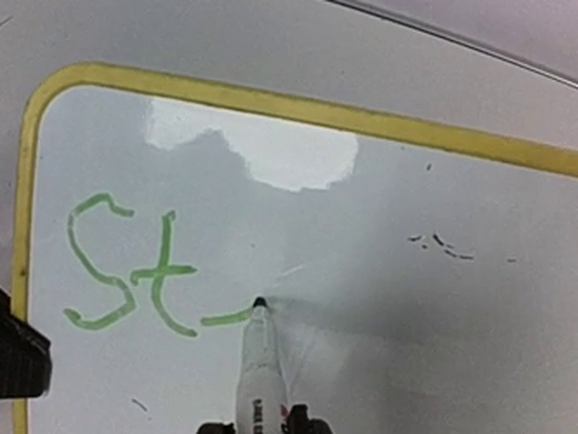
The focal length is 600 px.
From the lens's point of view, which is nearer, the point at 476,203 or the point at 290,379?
the point at 476,203

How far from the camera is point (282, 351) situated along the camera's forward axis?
0.155 meters

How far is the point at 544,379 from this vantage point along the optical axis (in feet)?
0.475

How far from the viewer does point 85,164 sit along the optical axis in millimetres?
152

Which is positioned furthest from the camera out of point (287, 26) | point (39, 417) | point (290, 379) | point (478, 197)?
point (287, 26)

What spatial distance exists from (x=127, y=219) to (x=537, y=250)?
0.341 ft

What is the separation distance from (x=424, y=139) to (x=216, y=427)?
0.260ft

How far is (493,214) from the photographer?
0.137 meters

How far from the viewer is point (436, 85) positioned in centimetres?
46.6

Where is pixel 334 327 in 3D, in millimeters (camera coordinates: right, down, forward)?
(12, 28, 151)

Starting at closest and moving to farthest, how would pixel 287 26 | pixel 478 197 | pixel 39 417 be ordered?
1. pixel 478 197
2. pixel 39 417
3. pixel 287 26

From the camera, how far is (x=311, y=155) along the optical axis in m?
0.141

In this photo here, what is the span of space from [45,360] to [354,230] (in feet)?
0.332

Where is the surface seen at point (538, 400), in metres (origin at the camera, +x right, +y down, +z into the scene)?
(0.066, 0.050, 0.146)

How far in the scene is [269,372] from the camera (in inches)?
4.17

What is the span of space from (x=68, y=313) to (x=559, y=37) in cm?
49.2

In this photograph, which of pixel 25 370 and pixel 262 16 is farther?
pixel 262 16

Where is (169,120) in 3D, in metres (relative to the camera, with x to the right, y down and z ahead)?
(-0.030, -0.024, 0.145)

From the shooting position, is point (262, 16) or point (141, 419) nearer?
point (141, 419)

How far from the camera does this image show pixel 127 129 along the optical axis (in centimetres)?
14.7

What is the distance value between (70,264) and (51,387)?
4.5 centimetres

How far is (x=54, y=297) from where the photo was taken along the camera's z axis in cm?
16.5

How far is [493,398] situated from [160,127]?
0.366 ft
